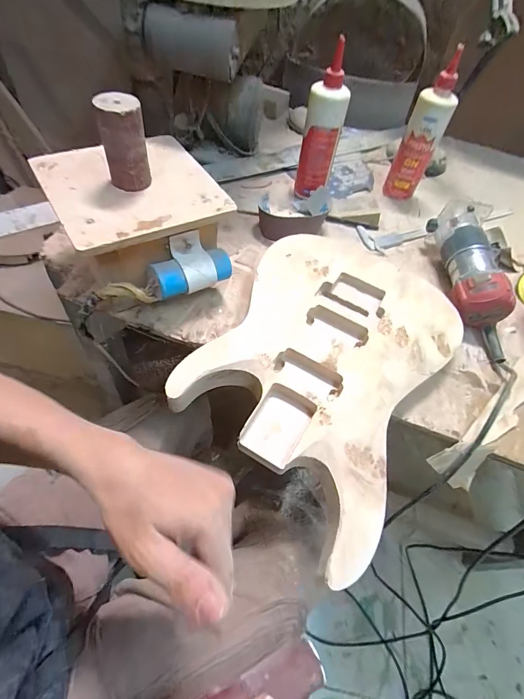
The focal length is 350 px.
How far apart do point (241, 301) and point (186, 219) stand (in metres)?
0.145

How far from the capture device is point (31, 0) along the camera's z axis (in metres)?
0.883

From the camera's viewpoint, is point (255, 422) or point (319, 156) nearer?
point (255, 422)

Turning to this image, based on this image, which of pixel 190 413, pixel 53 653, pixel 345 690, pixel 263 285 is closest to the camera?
pixel 53 653

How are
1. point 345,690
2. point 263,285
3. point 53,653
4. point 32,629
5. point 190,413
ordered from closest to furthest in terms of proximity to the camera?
point 32,629
point 53,653
point 263,285
point 190,413
point 345,690

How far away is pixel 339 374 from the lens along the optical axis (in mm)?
409

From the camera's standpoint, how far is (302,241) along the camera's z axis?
0.555 m

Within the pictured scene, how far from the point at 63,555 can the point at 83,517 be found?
45 millimetres

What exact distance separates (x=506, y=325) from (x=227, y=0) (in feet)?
1.955

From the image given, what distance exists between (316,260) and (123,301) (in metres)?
0.285

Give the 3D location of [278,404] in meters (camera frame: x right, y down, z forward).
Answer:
(0.019, 0.063, 0.397)

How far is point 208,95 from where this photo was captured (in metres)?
0.599

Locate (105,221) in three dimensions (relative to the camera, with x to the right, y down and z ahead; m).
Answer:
(-0.177, -0.145, 0.390)

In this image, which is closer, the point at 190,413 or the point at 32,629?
the point at 32,629

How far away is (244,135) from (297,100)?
32.8cm

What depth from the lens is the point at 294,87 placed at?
34.70 inches

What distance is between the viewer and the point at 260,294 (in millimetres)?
478

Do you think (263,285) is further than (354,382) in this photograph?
Yes

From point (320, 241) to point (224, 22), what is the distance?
0.309m

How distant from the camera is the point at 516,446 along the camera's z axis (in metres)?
0.431

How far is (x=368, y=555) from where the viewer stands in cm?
30.9

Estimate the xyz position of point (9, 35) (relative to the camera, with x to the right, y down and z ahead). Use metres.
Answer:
(-0.728, -0.906, 0.997)

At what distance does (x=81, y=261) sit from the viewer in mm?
540
